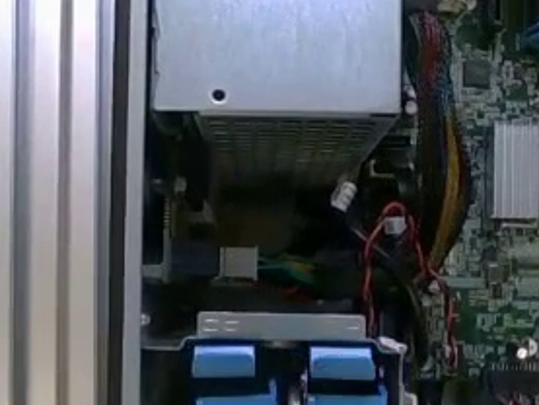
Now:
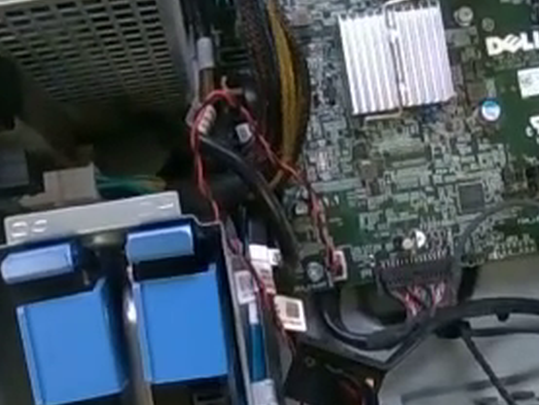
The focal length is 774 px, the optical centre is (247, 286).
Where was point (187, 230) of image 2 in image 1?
[369, 355]
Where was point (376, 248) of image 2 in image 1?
[488, 349]
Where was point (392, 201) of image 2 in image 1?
[511, 307]
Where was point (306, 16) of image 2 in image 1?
[461, 114]
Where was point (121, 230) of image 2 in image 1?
[304, 342]
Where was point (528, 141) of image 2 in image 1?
out of view
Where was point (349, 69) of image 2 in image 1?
[496, 174]
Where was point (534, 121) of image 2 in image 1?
out of view
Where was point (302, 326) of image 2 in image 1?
out of view
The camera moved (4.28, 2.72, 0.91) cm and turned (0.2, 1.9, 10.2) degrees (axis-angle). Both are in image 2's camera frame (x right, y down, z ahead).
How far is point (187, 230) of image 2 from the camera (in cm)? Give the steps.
In image 1: (369, 355)
Lens distortion: small
Corrected for the turn = (369, 355) rotated by (-0.2, -1.9, -10.2) degrees = (353, 337)
Disparity in x = 353 − 187 = 166 px
Pixels from centre = 353 − 247 = 106 px
Depth = (focal length × move right − pixels from centre × move ahead) / disparity = (774 × 4.28 − 106 × 0.91) / 166 = (3312.72 − 96.46) / 166 = 3216.26 / 166 = 19.4 cm
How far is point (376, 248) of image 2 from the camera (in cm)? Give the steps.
In image 1: (488, 349)
Lens distortion: small
Corrected for the turn = (488, 349) rotated by (-0.2, -1.9, -10.2) degrees = (468, 310)
Disparity in x = 468 − 376 = 92 px
Pixels from centre = 468 − 247 = 221 px
Depth = (focal length × move right − pixels from centre × move ahead) / disparity = (774 × 4.28 − 221 × 0.91) / 92 = (3312.72 − 201.11) / 92 = 3111.61 / 92 = 33.8 cm
